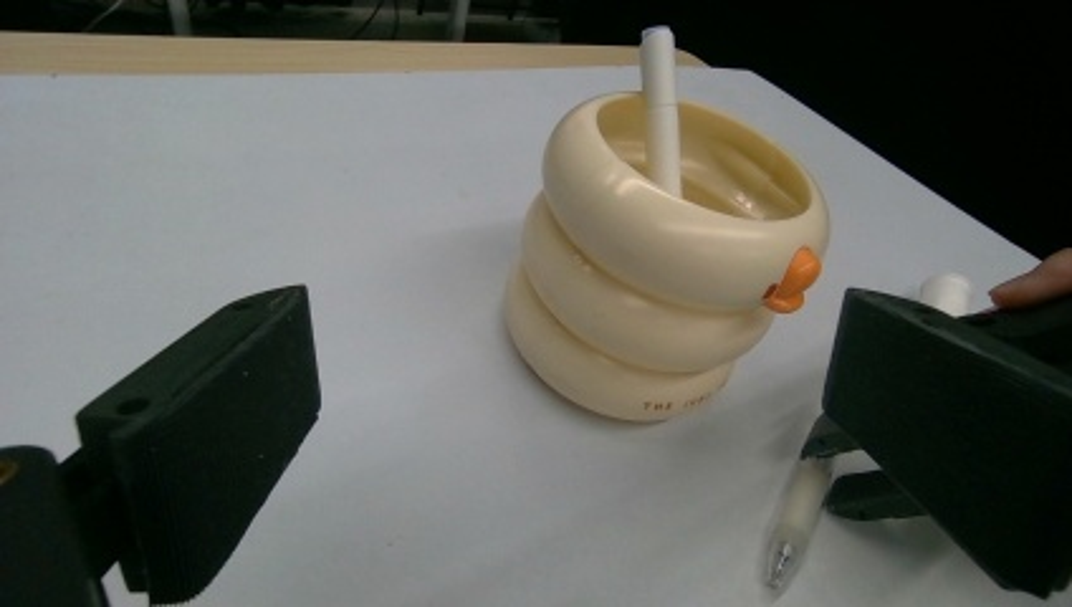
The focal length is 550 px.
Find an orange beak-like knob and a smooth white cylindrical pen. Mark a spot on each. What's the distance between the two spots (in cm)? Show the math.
Orange beak-like knob: at (782, 297), depth ≈ 16.9 cm
Smooth white cylindrical pen: at (656, 36), depth ≈ 19.4 cm
Offset across the image ≈ 9.9 cm
Depth offset = 19.4 - 16.9 = 2.5 cm
Distance = √(offset across the image² + depth offset²) = √(9.9² + 2.5²) = 10.2 cm
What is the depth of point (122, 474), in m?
0.055
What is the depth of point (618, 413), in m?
0.208
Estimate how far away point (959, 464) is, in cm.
7.2
